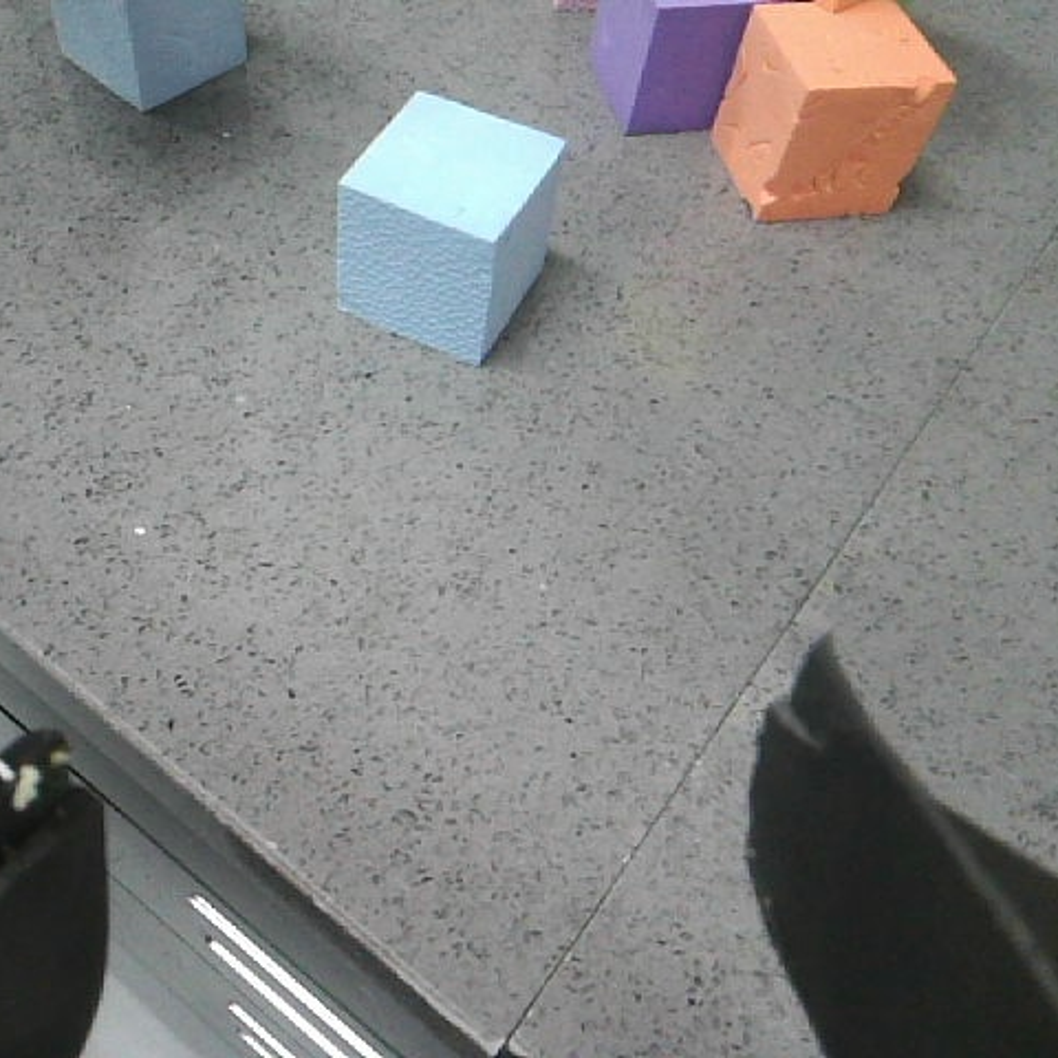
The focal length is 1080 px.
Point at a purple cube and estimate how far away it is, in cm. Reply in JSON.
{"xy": [664, 54], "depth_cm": 45.4}
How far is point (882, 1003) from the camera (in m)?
0.088
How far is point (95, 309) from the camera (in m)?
0.406
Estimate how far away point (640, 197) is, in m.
0.462
